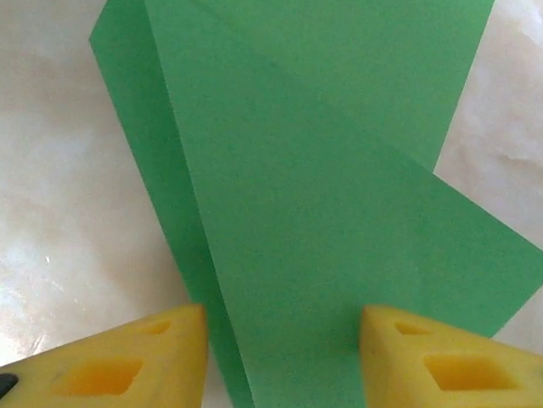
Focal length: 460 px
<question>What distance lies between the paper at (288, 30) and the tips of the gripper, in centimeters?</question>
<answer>Close to 7.2 cm.</answer>
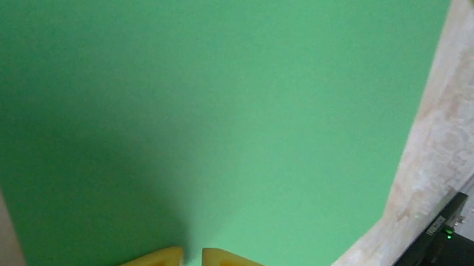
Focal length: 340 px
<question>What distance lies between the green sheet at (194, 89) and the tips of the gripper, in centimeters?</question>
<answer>Close to 4.9 cm.</answer>
